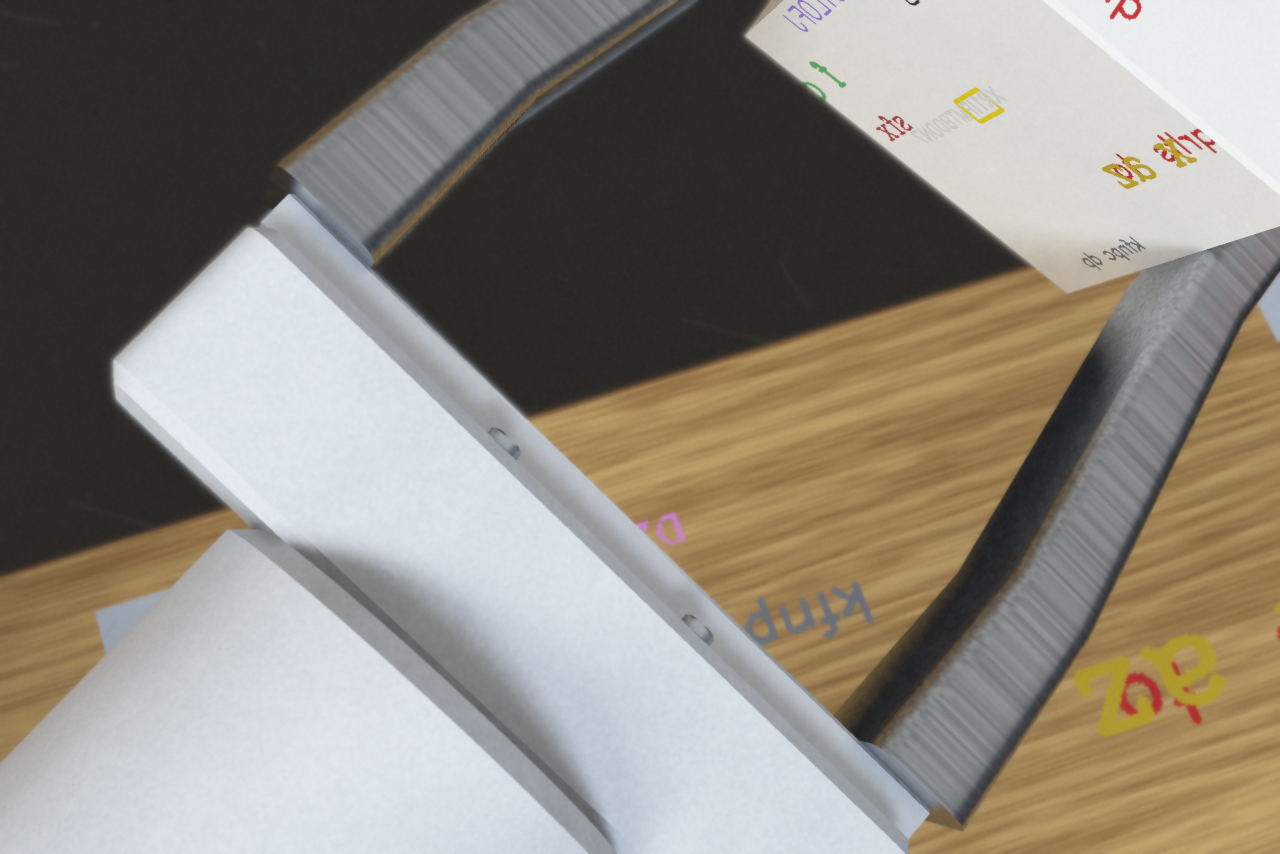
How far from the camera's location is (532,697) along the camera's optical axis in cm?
25.0

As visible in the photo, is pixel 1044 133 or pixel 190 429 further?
pixel 1044 133

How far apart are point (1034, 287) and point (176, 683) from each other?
0.351m

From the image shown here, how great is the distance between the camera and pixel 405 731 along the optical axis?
0.228m

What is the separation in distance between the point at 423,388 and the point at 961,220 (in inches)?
40.72

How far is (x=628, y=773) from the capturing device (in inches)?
9.92

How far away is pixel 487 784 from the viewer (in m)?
0.230

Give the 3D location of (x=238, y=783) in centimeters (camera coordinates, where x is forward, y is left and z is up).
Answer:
(22.6, 4.4, -3.9)

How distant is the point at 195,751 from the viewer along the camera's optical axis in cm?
22.8

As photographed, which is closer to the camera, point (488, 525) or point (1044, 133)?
point (488, 525)

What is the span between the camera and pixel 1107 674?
496 millimetres

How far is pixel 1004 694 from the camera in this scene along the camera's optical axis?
0.874 feet

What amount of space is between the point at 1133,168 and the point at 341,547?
0.383 feet

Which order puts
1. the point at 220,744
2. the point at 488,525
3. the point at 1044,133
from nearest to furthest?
the point at 220,744 < the point at 488,525 < the point at 1044,133

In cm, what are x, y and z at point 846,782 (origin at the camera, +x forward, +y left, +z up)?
(26.0, -2.6, -4.5)

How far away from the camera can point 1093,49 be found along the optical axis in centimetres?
25.5

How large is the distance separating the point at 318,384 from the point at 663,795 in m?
0.066

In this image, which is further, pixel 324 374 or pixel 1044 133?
pixel 1044 133

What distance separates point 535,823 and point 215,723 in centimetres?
3.8

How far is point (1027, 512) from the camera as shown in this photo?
0.921 ft

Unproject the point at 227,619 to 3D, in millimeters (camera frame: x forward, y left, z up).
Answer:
(237, 48, -22)

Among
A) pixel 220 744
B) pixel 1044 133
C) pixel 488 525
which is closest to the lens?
pixel 220 744

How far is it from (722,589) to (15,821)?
0.941 feet
